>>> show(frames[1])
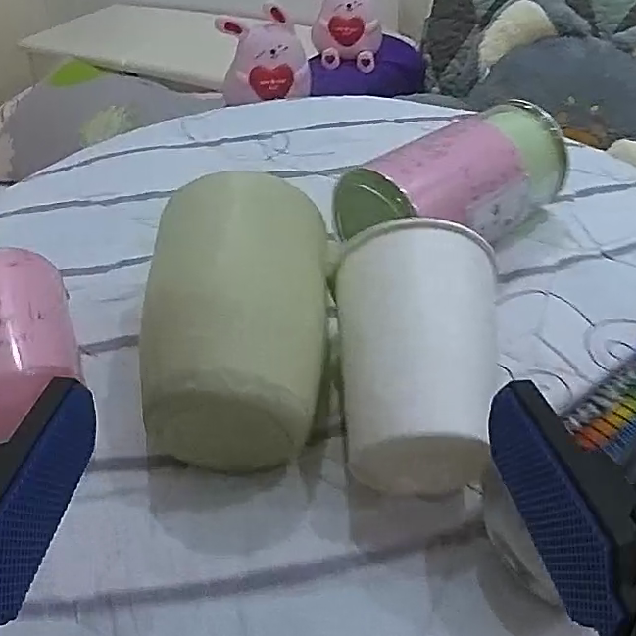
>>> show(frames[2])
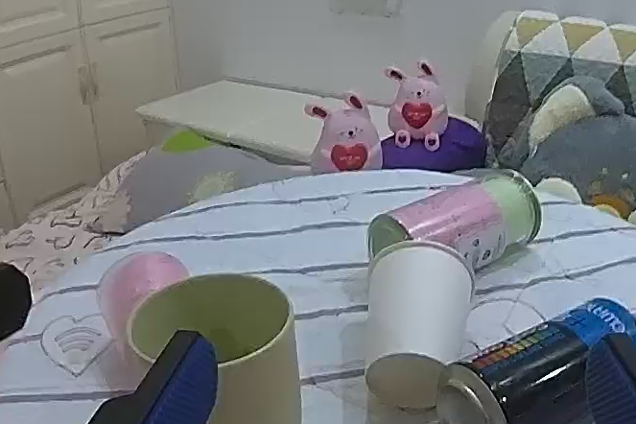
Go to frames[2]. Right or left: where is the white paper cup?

right

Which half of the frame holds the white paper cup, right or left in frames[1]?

right

